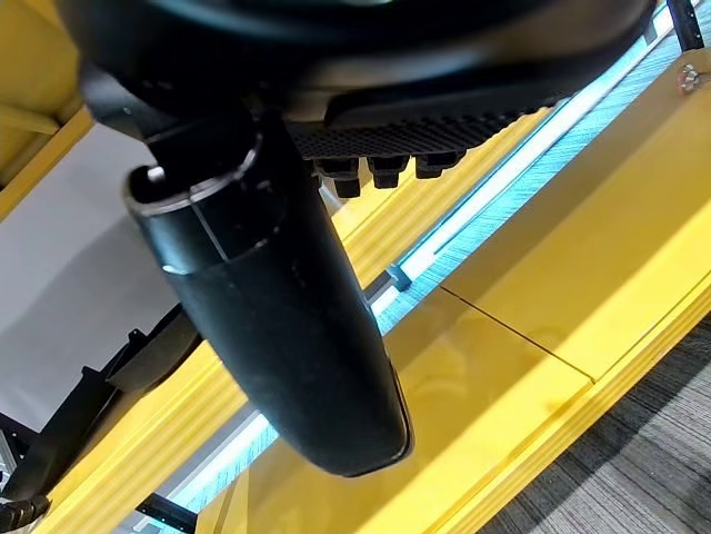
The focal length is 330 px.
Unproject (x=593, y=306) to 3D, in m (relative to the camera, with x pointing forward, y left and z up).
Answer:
(0.507, -0.362, -0.044)

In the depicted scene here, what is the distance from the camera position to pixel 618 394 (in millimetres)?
439

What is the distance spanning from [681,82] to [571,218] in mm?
350

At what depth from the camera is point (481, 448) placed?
1.605ft

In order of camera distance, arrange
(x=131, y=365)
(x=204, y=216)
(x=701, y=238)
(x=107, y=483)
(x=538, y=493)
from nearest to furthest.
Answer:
(x=204, y=216)
(x=107, y=483)
(x=131, y=365)
(x=701, y=238)
(x=538, y=493)

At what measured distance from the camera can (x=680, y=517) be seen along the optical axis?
0.428m

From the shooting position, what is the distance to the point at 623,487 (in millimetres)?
504

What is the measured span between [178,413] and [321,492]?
1.597 ft

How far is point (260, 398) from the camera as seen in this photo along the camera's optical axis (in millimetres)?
67

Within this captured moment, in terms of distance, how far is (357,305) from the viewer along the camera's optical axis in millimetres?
67

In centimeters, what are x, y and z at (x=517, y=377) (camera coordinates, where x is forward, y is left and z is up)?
(52.4, -25.5, -15.6)

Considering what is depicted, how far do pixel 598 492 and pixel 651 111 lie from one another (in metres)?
0.741

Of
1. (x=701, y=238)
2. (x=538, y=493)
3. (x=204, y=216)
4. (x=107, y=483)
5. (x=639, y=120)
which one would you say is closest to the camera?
(x=204, y=216)

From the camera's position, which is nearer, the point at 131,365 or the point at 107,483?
the point at 107,483

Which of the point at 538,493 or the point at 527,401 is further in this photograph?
the point at 538,493

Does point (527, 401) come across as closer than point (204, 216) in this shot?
No

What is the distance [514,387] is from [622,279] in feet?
0.743

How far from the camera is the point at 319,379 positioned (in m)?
0.065

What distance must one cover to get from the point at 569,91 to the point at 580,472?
2.316ft

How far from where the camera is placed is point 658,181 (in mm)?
568

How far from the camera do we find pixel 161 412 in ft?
0.932

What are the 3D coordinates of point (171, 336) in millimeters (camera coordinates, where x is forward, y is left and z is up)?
(373, 200, -65)

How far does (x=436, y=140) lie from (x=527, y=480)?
20.19 inches
